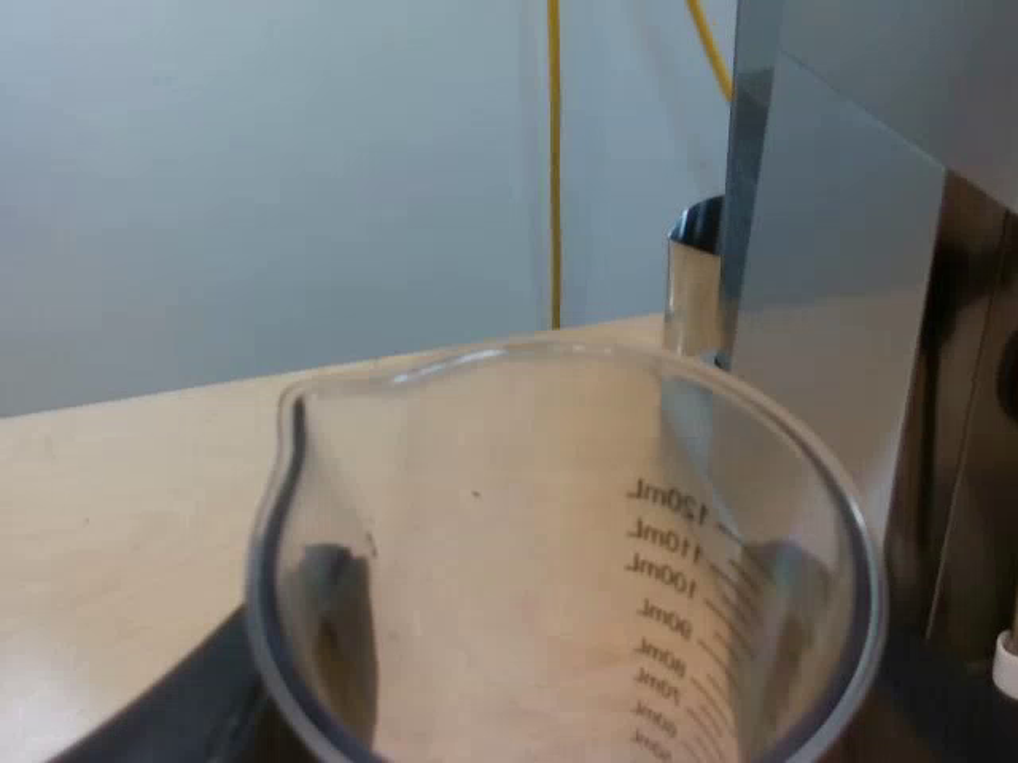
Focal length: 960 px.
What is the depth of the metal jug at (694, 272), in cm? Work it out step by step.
True size ≈ 7.6 cm
Opposite edges: (692, 354), (696, 202)
Apparent size = √((696 - 692)² + (354 - 202)²) = 152 px
Depth = focal length × true size / apparent size = 960 × 7.6 / 152 = 48.0 cm
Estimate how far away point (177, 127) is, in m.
0.831
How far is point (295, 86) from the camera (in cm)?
83.5
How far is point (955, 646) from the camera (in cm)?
28.2
